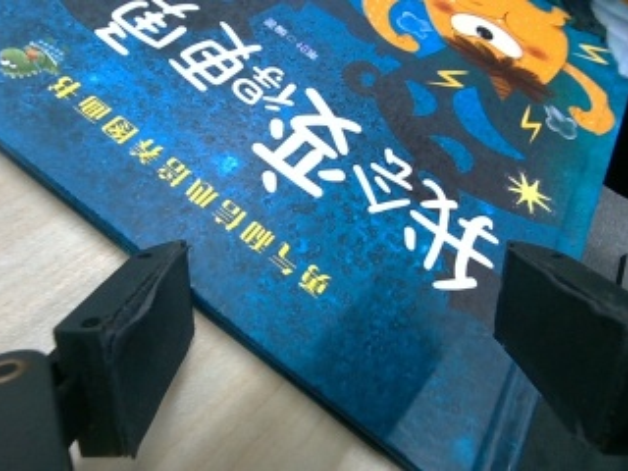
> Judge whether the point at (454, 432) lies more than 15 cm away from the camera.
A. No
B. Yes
A.
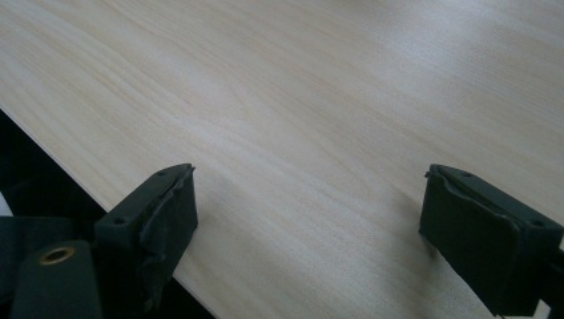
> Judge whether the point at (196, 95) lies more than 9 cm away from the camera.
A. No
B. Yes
B.
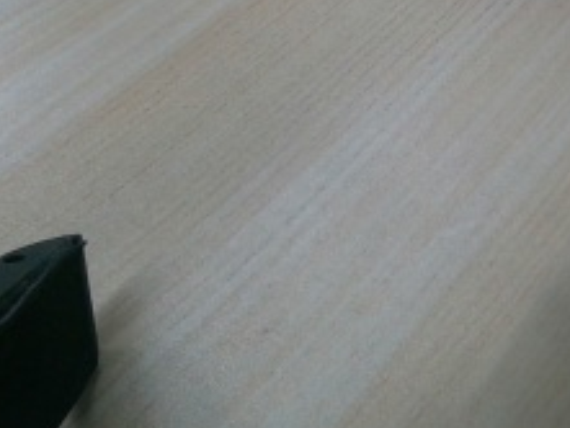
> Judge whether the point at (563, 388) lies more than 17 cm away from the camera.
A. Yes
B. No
B.
